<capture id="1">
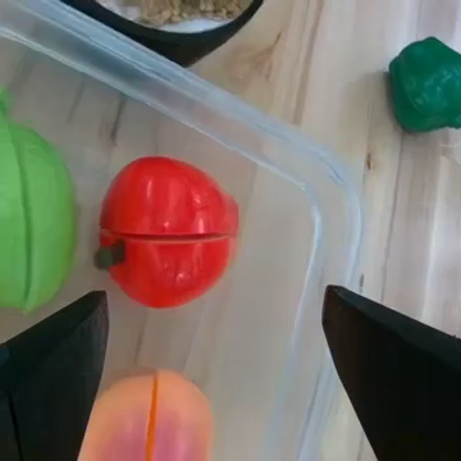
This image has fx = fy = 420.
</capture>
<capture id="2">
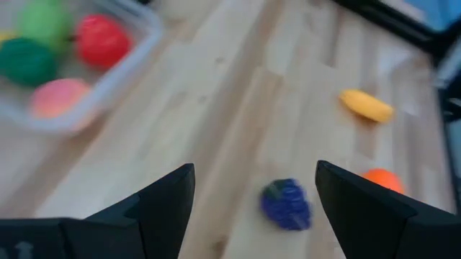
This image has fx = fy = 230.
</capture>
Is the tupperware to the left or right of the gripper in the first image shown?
Left
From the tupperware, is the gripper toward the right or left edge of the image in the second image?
Right
